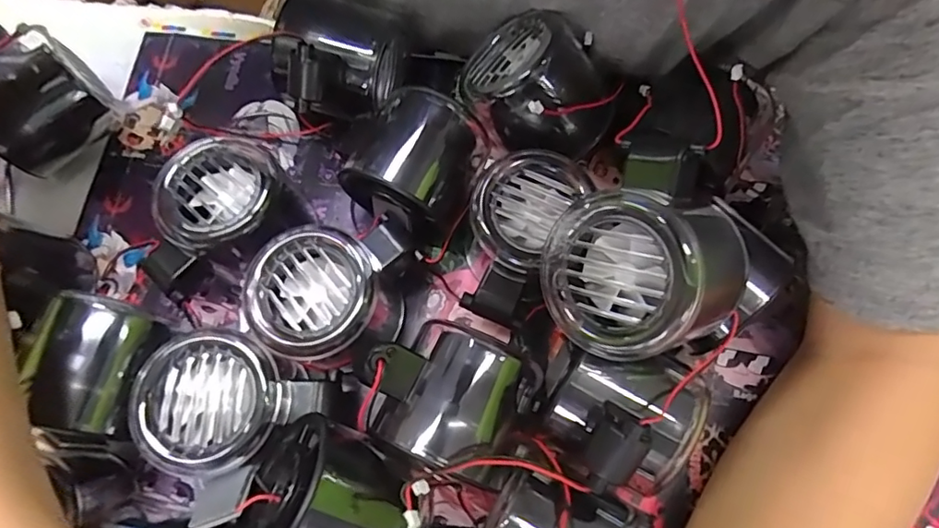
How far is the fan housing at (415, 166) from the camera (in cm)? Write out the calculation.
Endpoints: (449, 97), (374, 214)
True size ≈ 6.9 cm
Size in the image = √((449 − 374)² + (214 − 97)²) = 139 px
Focal length ≈ 540 px
Depth = focal length × true size / size in the image = 540 × 6.9 / 139 = 26.8 cm
